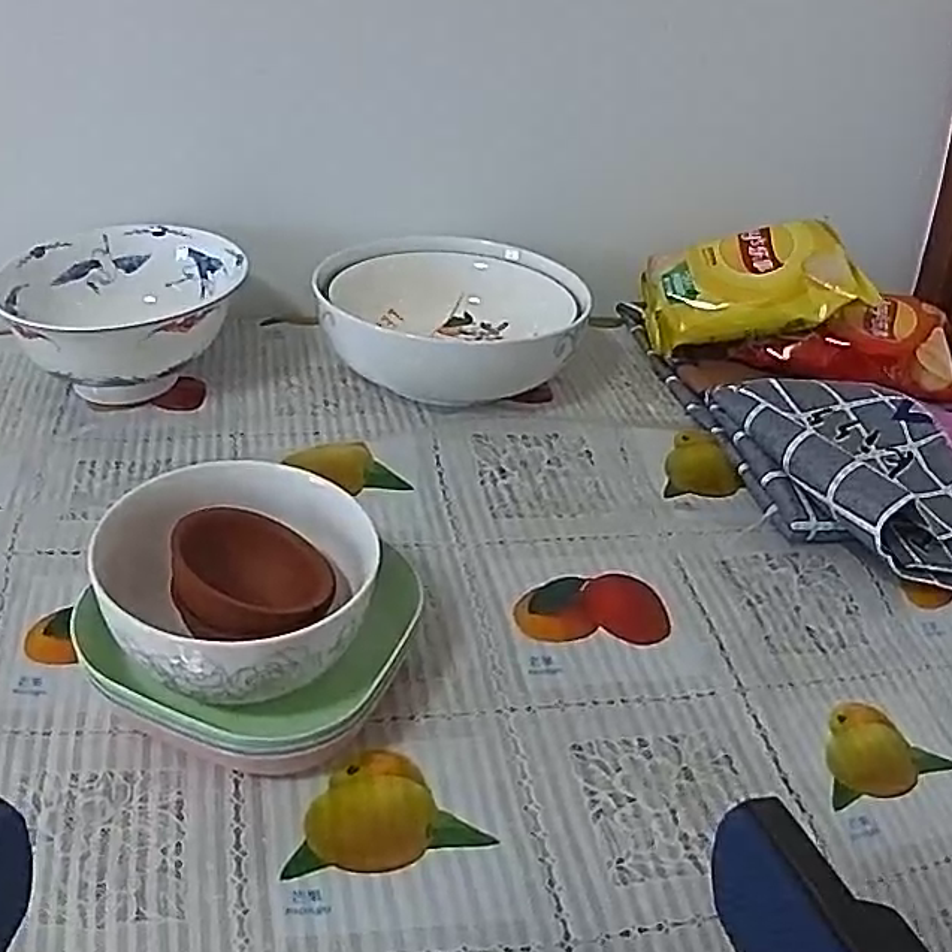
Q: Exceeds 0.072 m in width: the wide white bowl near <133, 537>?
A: yes
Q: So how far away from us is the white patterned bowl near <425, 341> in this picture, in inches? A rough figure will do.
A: About 22 in from the camera.
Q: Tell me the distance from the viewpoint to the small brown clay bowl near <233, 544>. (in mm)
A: About 407 mm.
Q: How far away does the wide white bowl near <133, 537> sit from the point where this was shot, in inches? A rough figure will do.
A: Approximately 16 in.
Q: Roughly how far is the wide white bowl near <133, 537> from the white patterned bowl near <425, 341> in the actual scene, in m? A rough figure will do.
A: About 0.24 m apart.
